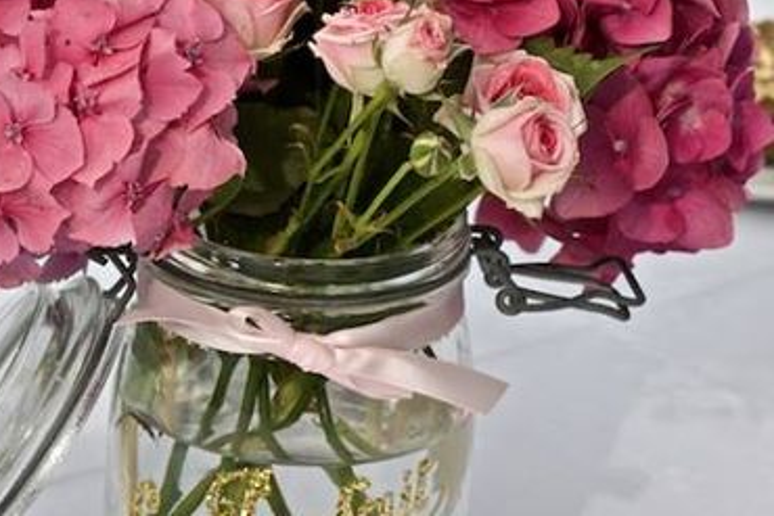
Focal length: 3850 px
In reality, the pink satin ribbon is 1.4 cm wide.
